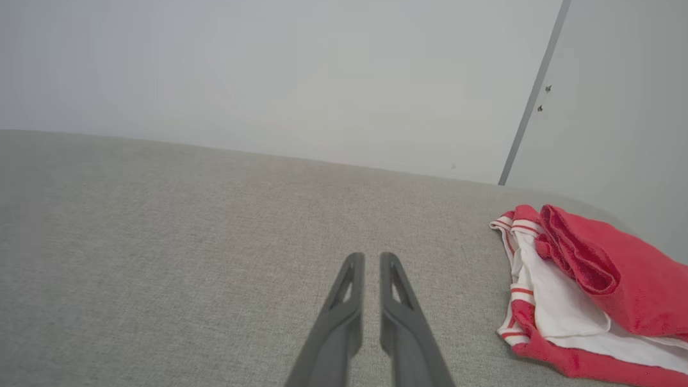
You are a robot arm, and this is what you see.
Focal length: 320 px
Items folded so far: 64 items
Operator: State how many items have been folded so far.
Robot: So far, 64 items have been folded.
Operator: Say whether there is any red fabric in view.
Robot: Yes, there is red fabric in view.
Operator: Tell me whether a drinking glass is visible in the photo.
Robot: No, there is no drinking glass visible.
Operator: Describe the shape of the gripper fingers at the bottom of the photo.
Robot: The gripper fingers are long and narrow, tapering toward their tips.
Operator: What's the depth of the garment at pixel (606, 296) in this frame, in centimeters? Roughly is fine.
Robot: 19
